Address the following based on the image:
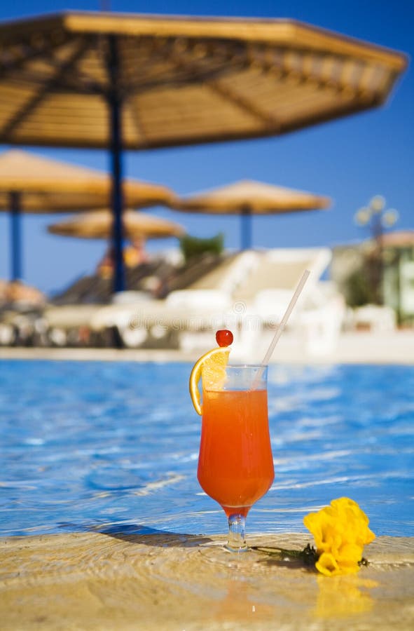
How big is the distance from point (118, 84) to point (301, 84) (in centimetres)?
242

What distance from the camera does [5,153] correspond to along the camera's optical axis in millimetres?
14664

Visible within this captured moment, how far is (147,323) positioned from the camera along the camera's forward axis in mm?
9430

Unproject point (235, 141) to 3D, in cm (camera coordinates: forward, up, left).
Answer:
(1261, 277, -46)

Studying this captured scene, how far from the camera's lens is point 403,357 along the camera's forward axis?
823 cm

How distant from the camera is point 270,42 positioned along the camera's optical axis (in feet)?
27.4

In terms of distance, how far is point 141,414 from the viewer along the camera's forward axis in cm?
551

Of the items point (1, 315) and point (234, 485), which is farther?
point (1, 315)

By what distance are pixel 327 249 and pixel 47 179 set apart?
4887 mm

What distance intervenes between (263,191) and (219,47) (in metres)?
8.47

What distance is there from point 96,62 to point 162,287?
4108mm

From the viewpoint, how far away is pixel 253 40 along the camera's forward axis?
8.35 meters

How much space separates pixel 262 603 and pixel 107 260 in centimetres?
1771

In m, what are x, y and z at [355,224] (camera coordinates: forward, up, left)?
(21.08, 2.42, -3.97)

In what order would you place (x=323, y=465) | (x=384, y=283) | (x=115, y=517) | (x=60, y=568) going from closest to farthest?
(x=60, y=568)
(x=115, y=517)
(x=323, y=465)
(x=384, y=283)

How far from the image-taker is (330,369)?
7605mm

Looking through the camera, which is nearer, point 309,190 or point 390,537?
point 390,537

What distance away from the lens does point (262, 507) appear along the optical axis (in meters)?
2.84

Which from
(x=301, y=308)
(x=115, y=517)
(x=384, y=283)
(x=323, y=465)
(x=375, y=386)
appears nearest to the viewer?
(x=115, y=517)

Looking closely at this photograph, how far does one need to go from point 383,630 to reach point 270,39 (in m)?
7.75

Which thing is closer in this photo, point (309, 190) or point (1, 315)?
point (1, 315)

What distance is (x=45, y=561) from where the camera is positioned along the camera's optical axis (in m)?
1.78

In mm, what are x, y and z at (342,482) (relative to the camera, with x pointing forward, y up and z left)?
(3385, -714, -580)
